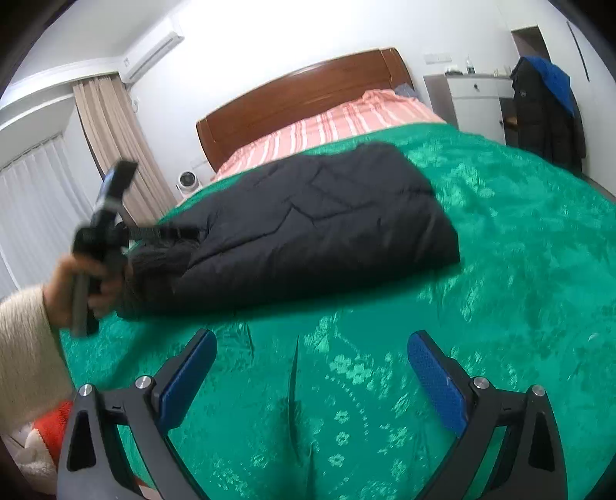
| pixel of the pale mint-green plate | Not in this picture |
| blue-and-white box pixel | No blue-and-white box visible |
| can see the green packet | N |
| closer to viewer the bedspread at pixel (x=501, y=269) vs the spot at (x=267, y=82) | The bedspread at pixel (x=501, y=269) |
